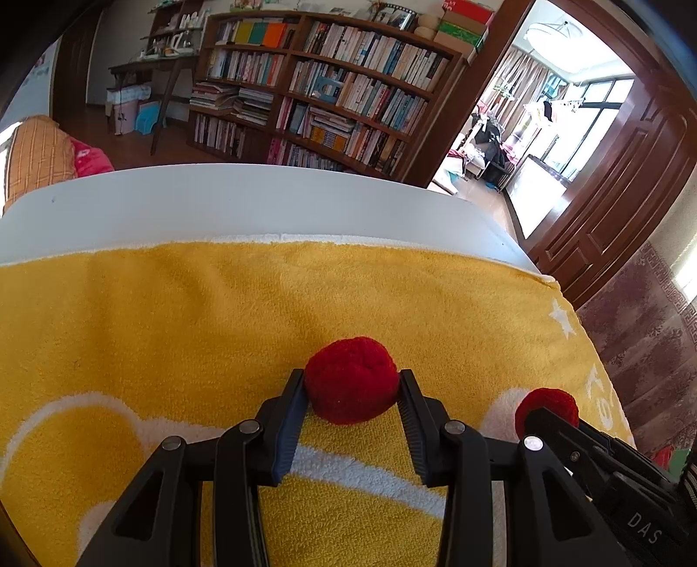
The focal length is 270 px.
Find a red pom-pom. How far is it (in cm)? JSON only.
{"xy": [352, 378], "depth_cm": 9.7}
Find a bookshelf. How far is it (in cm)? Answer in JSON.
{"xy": [373, 132], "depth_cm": 114.2}
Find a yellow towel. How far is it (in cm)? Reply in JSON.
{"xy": [124, 349], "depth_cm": 9.8}
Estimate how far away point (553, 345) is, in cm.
22.2
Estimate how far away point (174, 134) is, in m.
1.550
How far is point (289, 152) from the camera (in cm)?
135.0
